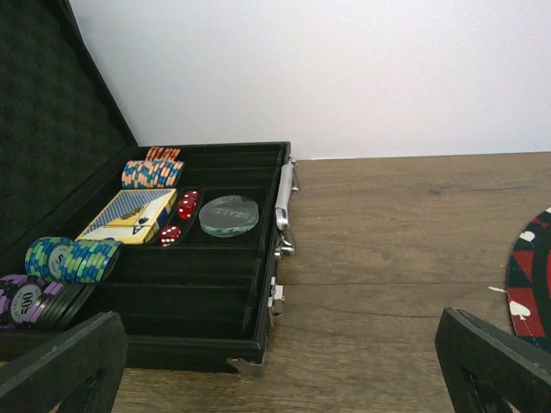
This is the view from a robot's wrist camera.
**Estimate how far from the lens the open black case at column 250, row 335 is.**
202 millimeters

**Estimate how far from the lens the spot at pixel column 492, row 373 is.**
70 millimeters

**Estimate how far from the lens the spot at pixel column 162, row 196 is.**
352 millimeters

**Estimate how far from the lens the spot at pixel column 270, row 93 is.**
420 millimeters

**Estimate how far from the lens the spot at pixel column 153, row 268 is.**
283 millimeters

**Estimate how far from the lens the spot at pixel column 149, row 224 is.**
310 millimeters

